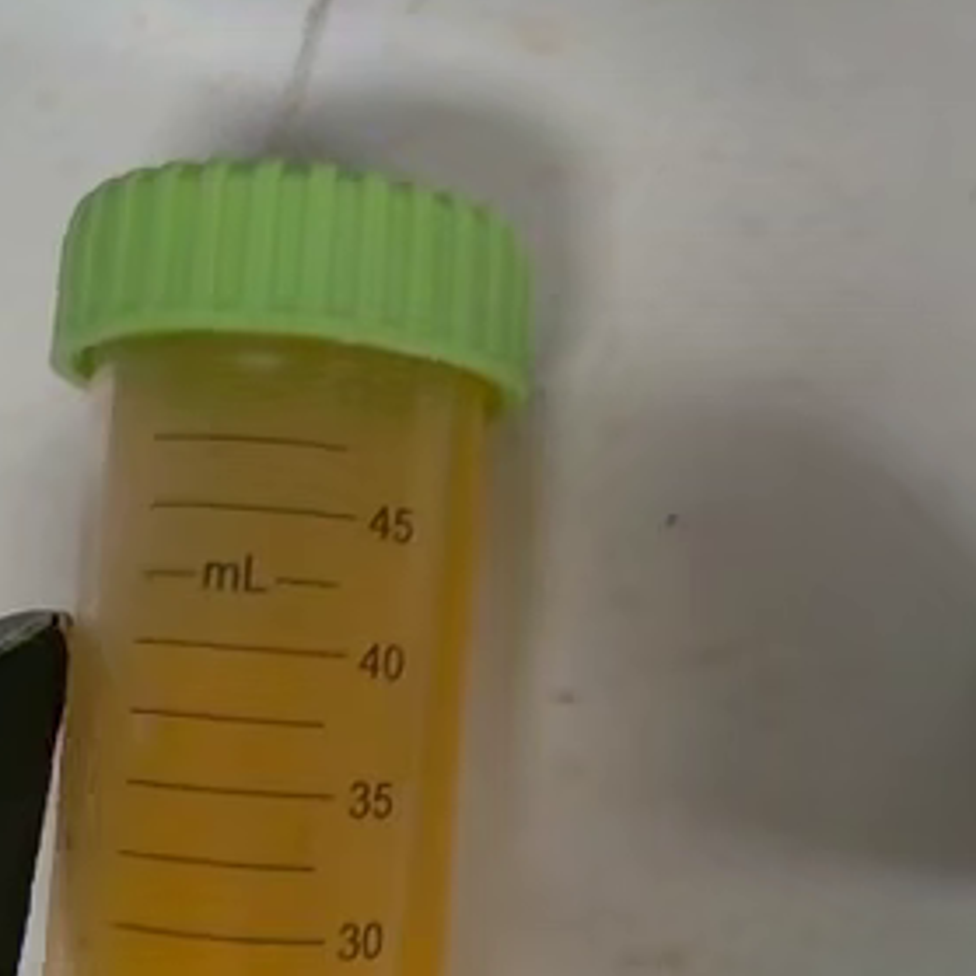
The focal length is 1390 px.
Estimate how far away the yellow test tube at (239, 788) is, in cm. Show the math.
True size ≈ 2.8 cm
Edge pixels: (63, 781), (454, 797)
Apparent size = √((454 − 63)² + (797 − 781)²) = 391 px
Distance = focal length × true size ÷ apparent size = 1390 × 2.8 ÷ 391 = 10.0 cm
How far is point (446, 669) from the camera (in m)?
0.099
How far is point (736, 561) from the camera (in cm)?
10.8
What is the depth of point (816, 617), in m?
0.106
